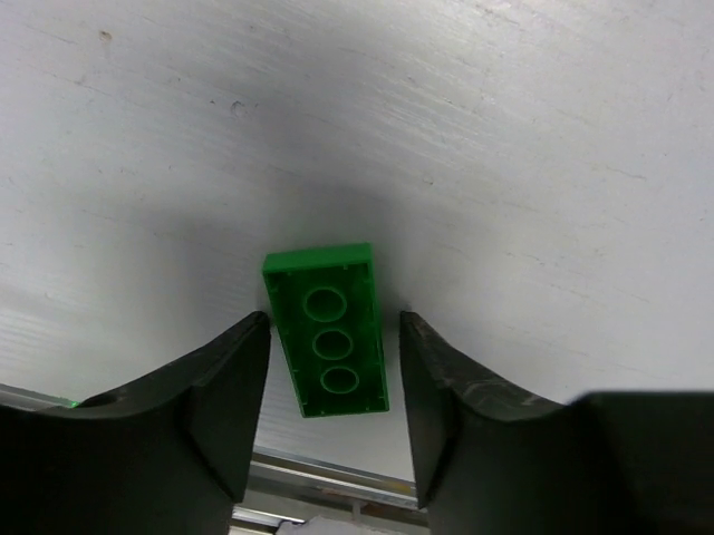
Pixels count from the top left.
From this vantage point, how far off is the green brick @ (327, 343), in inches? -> Close to 5.6 inches.
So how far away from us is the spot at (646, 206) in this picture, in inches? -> Approximately 5.0 inches.
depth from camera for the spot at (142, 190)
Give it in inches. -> The depth is 4.9 inches.
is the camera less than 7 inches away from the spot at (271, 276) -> Yes.
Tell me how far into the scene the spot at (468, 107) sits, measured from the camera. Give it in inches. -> I'd estimate 4.4 inches.
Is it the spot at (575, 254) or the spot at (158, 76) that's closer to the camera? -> Looks like the spot at (158, 76).
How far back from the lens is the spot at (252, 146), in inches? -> It's roughly 4.6 inches from the lens.
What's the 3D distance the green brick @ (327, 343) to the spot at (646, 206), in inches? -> It comes to 4.1 inches.
